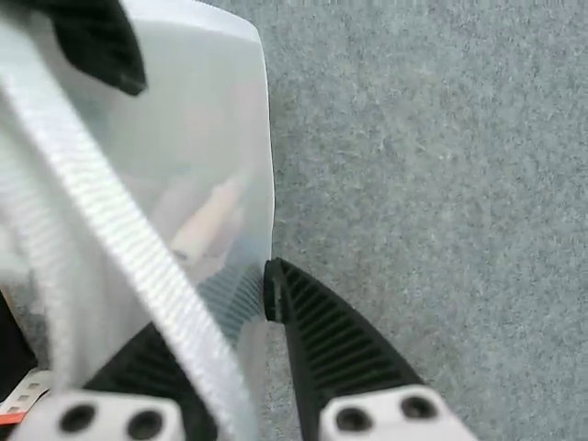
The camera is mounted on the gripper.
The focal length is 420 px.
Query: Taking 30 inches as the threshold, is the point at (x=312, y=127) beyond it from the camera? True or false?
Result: false
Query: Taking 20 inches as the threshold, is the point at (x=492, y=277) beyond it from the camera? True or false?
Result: false
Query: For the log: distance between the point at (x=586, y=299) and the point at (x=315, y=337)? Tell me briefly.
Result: Roughly 13.7 inches in a straight line.
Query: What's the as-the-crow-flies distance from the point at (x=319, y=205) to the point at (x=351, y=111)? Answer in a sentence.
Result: My estimate is 2.7 inches.
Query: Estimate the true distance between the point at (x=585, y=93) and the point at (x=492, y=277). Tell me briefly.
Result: Around 6.5 inches, point to point.
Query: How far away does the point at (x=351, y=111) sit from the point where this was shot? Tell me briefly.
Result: About 11.3 inches from the camera.
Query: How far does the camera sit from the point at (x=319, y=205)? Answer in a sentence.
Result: The depth is 11.3 inches.
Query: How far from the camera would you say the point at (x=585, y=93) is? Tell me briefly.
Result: Close to 13.0 inches.
